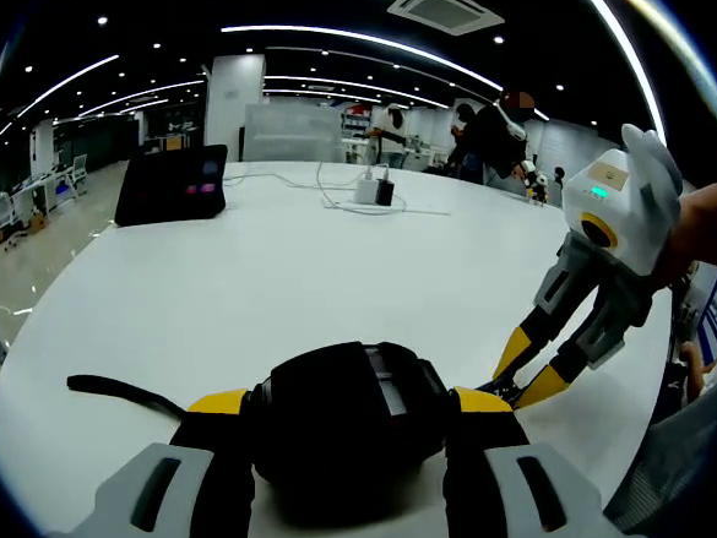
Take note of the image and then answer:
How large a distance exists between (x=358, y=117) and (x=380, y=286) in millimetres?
6080

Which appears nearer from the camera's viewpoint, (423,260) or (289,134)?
(423,260)

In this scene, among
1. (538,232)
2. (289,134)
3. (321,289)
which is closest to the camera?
(321,289)

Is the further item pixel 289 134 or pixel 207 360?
pixel 289 134

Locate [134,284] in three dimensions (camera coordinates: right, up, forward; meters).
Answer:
(-0.267, -0.018, 0.223)

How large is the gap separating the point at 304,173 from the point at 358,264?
0.60 meters

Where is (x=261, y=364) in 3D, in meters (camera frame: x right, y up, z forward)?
(-0.074, -0.073, 0.179)

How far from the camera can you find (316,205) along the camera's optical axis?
1.716 ft

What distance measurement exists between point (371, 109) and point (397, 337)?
639.2cm

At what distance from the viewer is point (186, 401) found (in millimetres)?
135

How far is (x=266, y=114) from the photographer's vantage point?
973 mm

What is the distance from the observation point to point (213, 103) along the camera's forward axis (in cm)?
363.9

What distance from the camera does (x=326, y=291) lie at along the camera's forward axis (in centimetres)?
27.3

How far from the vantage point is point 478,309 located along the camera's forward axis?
0.28m

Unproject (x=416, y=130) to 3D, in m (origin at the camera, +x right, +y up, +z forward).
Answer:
(1.448, 3.479, 5.744)

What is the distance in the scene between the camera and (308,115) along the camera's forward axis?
1.03 metres

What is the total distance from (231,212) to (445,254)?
0.39 meters

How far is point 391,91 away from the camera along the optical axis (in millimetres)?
5259

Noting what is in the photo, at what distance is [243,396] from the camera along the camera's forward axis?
0.284ft

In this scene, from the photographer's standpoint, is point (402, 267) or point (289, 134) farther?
point (289, 134)

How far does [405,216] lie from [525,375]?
0.41m

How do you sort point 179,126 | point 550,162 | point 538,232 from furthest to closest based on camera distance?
point 550,162 → point 179,126 → point 538,232

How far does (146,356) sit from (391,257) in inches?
12.41
